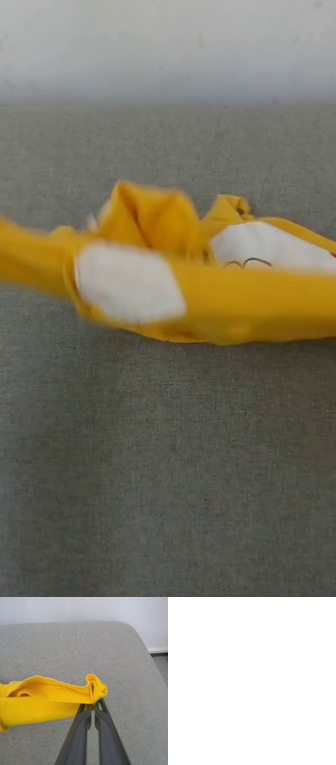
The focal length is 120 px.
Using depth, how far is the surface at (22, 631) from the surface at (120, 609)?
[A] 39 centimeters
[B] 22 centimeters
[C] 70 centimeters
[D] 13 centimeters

[A]

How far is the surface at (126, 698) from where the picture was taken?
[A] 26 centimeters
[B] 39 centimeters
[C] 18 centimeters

[A]

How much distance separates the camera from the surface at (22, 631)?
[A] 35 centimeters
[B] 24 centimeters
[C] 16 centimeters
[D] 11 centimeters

[A]

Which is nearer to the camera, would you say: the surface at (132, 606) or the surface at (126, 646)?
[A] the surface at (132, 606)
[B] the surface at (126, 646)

[B]

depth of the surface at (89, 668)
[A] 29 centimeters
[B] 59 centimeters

[A]

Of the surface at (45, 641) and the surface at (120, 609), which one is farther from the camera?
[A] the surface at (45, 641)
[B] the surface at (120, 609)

[B]

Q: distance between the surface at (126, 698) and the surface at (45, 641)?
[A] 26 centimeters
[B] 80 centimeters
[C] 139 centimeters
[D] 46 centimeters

[A]

